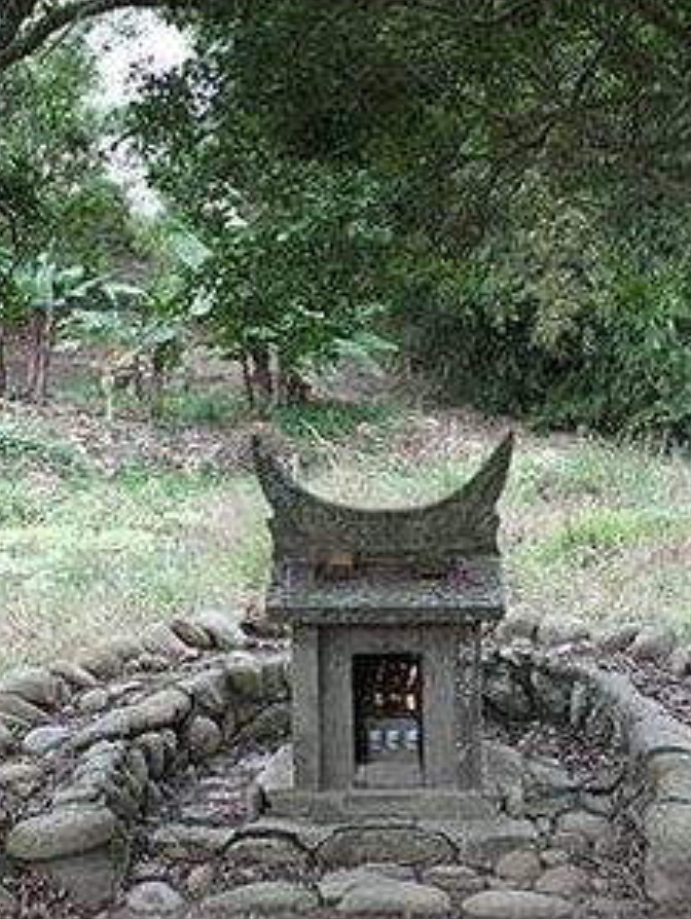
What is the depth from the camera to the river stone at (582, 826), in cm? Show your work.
Edges: (554, 826), (611, 830)
Physical size across the view ~ 18.5 cm
Apparent size = sqrt((611 - 554)**2 + (830 - 826)**2) = 57 px
Focal length ~ 1480 px
Depth = focal length * physical size / apparent size = 1480 * 18.5 / 57 = 480.4 cm
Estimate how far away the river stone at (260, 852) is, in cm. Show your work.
Edges: (225, 849), (306, 859)
Physical size across the view ~ 26.2 cm
Apparent size = sqrt((306 - 225)**2 + (859 - 849)**2) = 82 px
Depth = focal length * physical size / apparent size = 1480 * 26.2 / 82 = 472.9 cm
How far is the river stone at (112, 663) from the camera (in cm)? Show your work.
Edges: (84, 670), (139, 650)
Physical size across the view ~ 25.5 cm
Apparent size = sqrt((139 - 84)**2 + (670 - 650)**2) = 59 px
Depth = focal length * physical size / apparent size = 1480 * 25.5 / 59 = 639.7 cm
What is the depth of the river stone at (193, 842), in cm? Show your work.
Edges: (150, 837), (231, 842)
Physical size across the view ~ 26.4 cm
Apparent size = sqrt((231 - 150)**2 + (842 - 837)**2) = 81 px
Depth = focal length * physical size / apparent size = 1480 * 26.4 / 81 = 482.4 cm
